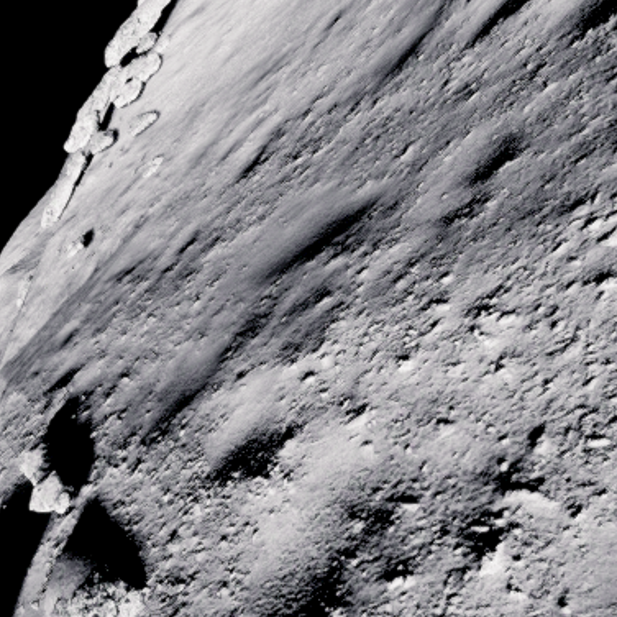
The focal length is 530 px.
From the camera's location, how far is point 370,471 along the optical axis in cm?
250

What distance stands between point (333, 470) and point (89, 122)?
15368 mm

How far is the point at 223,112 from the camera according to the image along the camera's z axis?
373 inches

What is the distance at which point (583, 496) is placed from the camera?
1.89m

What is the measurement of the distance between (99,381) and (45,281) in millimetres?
7955

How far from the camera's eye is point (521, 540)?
1.92m

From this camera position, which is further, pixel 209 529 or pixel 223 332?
pixel 223 332

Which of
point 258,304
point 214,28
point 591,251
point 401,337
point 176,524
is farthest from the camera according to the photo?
point 214,28

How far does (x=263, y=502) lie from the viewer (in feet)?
9.21

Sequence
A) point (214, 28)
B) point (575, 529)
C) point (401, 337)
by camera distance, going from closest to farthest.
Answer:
point (575, 529) → point (401, 337) → point (214, 28)

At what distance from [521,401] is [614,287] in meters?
0.58

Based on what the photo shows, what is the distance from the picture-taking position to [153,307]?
596 centimetres

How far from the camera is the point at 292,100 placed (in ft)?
24.3

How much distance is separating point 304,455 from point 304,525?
401 millimetres

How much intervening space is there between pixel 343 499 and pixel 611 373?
3.99 ft

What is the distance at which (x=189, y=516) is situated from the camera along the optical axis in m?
3.14

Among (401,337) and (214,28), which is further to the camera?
(214,28)

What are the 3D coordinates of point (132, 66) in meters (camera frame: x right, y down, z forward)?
(-5.12, -6.85, 15.12)

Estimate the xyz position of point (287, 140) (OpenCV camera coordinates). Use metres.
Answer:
(-0.30, -2.03, 6.71)

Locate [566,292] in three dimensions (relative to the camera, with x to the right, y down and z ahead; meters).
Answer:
(1.08, -0.05, 2.44)

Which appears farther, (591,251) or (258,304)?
(258,304)

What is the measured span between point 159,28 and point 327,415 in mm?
18452

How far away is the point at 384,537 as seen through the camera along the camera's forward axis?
2239 mm
